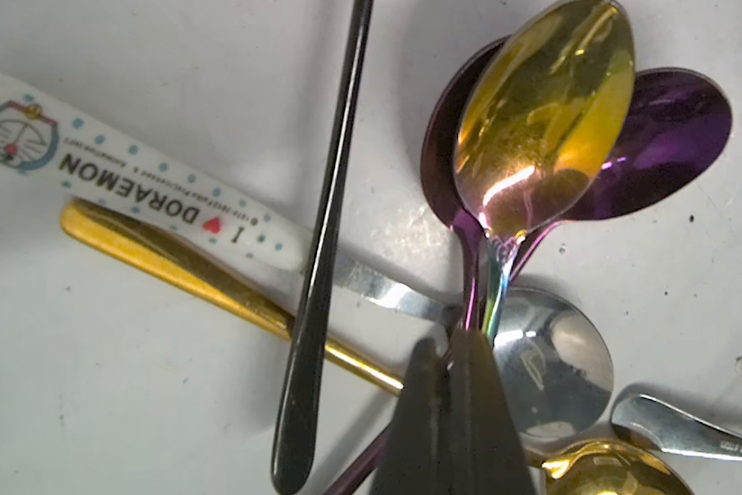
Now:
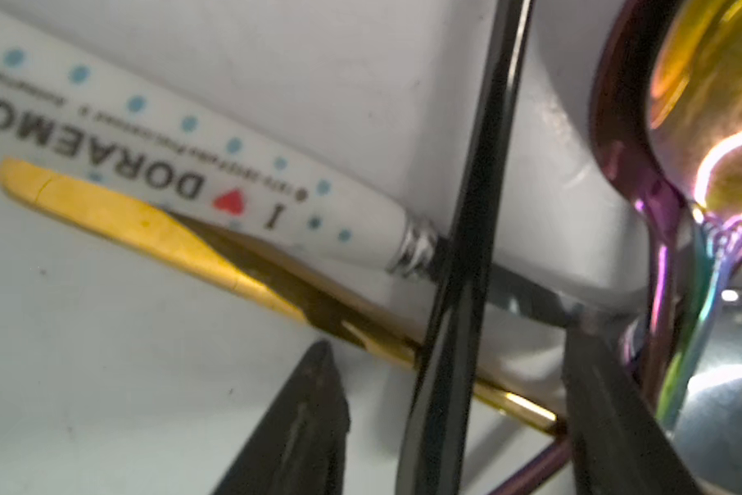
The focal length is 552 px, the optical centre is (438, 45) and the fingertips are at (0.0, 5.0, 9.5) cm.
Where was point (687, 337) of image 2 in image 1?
[487, 321]
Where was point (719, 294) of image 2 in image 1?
[505, 291]
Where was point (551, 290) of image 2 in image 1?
[412, 292]
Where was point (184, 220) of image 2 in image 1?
[178, 243]
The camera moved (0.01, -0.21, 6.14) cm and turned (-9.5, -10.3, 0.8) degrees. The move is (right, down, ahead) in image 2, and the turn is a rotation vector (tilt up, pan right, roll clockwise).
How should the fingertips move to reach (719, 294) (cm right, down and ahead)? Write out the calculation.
Match in image 1: (505, 291)
Lens distortion: small
Corrected for the turn = (505, 291) rotated by (9.5, 10.3, -0.8) degrees = (605, 193)
Disparity in x = 605 - 719 = -114 px
Pixels from centre = 605 - 438 = 167 px
Depth = (focal length * move right - pixels from centre * move ahead) / disparity = (552 * 0.01 - 167 * 6.14) / (-114) = (5.52 - 1025.38) / (-114) = -1019.86 / (-114) = 8.9 cm
Right of the camera ~ 4.5 cm
Down from the camera ~ 3.8 cm
From the fingertips = (right, down, depth) - fingertips = (4.5, 3.8, 8.9) - (0.0, 5.0, 9.5) = (4.5, -1.2, -0.6) cm
Between the fingers? maybe
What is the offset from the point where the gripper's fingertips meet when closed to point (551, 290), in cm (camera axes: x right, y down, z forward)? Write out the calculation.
Match in image 1: (412, 292)
Lens distortion: small
Corrected for the turn = (412, 292) rotated by (9.5, 10.3, -0.8) degrees = (513, 190)
Disparity in y = 190 - 290 = -100 px
Pixels from centre = 190 - 45 = 145 px
Depth = (focal length * move down - pixels from centre * move ahead) / disparity = (552 * (-0.21) - 145 * 6.14) / (-100) = (-115.92 - 890.3) / (-100) = -1006.22 / (-100) = 10.1 cm
Right of the camera ~ 2.1 cm
Down from the camera ~ 4.2 cm
From the fingertips = (right, down, depth) - fingertips = (2.1, 4.2, 10.1) - (0.0, 5.0, 9.5) = (2.1, -0.8, 0.6) cm
Between the fingers? maybe
